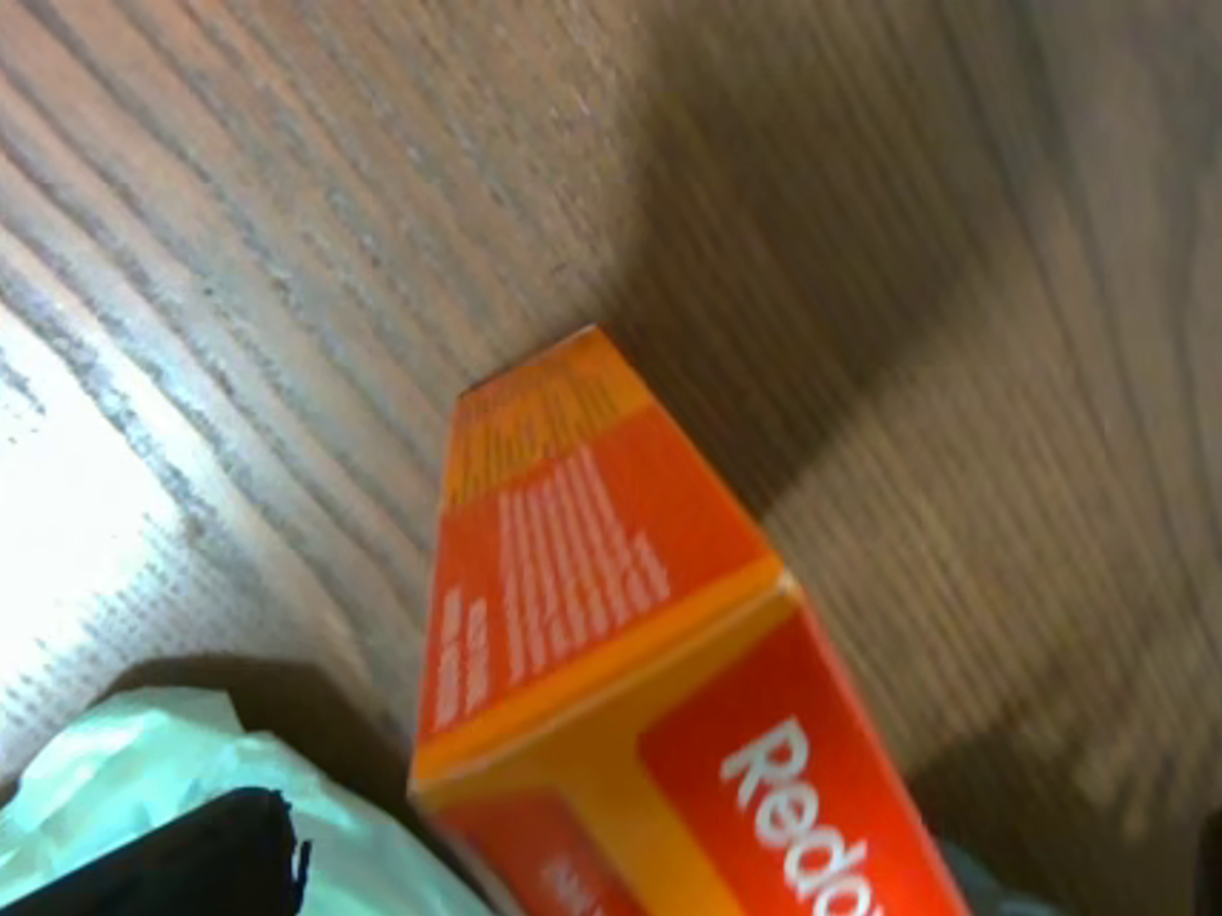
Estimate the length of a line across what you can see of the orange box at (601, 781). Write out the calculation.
Real size ≈ 3.6 cm
Edges: (469, 852), (836, 658)
Size in the image = √((836 - 469)² + (852 - 658)²) = 415 px
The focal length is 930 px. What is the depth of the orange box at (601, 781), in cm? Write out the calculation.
Distance = focal length · real size / size in the image = 930 · 3.6 / 415 = 8.1 cm
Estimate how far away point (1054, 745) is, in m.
0.290
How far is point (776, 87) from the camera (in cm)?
20.5
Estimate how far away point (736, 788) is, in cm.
8.3
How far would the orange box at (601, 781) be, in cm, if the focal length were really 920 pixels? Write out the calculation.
Distance = focal length · real size / size in the image = 920 · 3.6 / 415 = 8.0 cm
